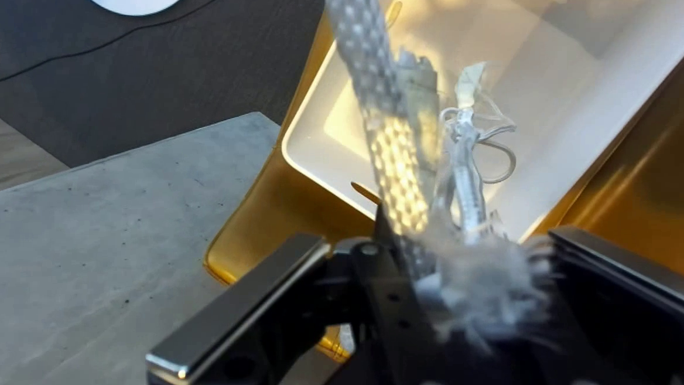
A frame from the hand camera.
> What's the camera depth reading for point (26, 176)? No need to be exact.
Roughly 58 in
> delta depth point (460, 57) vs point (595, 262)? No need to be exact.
Roughly 18 in
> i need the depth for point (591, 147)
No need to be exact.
Roughly 18 in
